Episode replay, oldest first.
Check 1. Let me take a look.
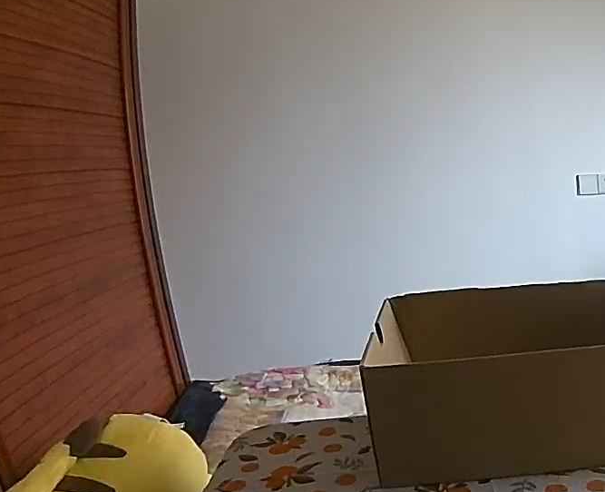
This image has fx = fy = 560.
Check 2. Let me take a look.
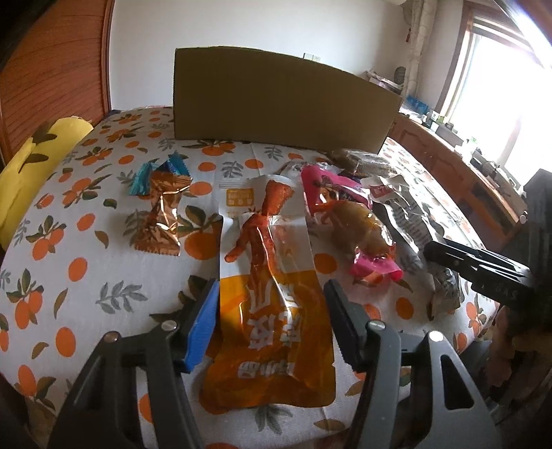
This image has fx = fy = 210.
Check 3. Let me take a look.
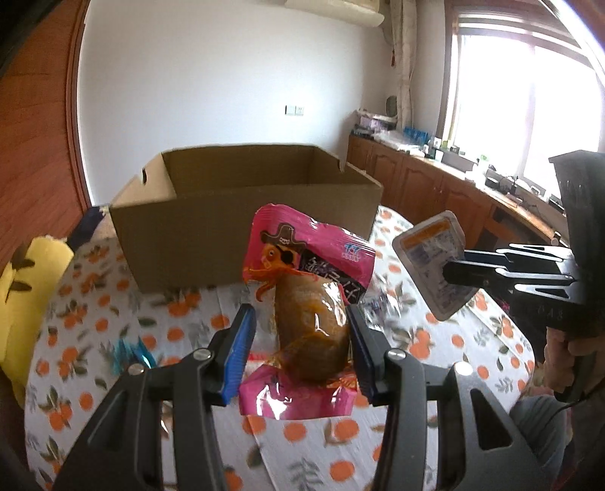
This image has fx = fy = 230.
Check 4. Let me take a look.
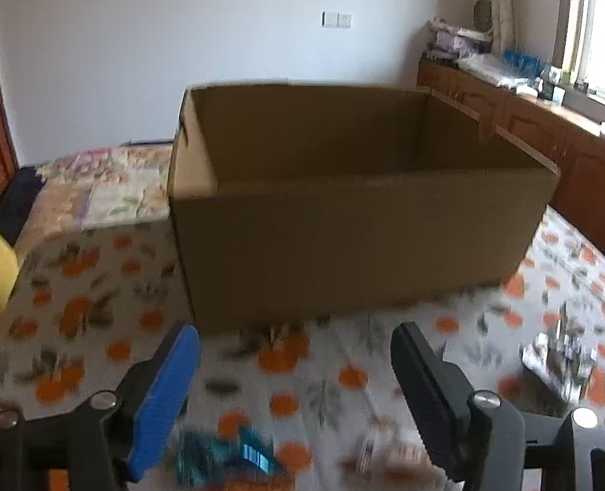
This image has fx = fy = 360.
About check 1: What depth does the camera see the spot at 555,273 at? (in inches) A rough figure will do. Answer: 84
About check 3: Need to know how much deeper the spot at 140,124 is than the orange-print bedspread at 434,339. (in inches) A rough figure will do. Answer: 43
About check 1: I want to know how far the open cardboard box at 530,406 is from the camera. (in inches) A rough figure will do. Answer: 17
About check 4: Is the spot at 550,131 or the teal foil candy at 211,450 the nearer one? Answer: teal foil candy at 211,450
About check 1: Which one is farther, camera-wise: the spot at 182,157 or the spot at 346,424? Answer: spot at 182,157
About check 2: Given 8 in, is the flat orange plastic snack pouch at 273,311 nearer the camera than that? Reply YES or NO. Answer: YES
